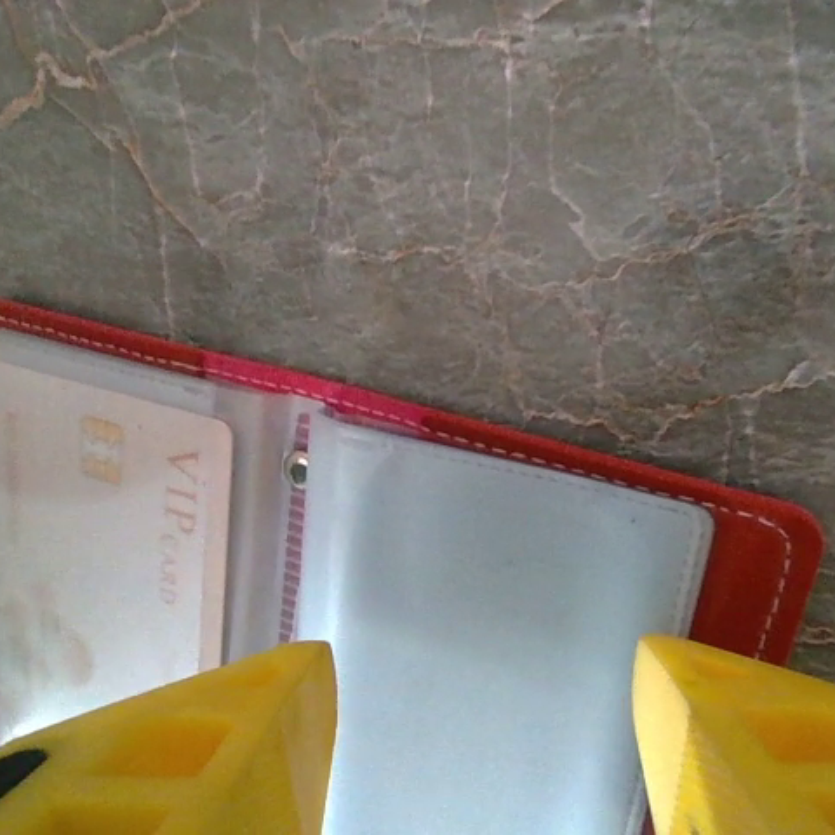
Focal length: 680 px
**Question:** Please say distance from gripper finger tip until the red card holder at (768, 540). Roughly is fine. Spell it out.
**Answer:** forty-three millimetres

**Question:** How far does the pale credit card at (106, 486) lie from the point of view of this shot? Roughly is fine. Spell it out.
**Answer:** one hundred twenty-one millimetres

**Question:** Give me the side offset to the pale credit card, measured from the fingertips. Roughly is fine. Spell it out.
**Answer:** left sixty-seven millimetres

**Question:** What's the image-vertical offset of the pale credit card from the gripper's line in the wrist camera? Roughly is fine. Spell it out.
**Answer:** up eight millimetres

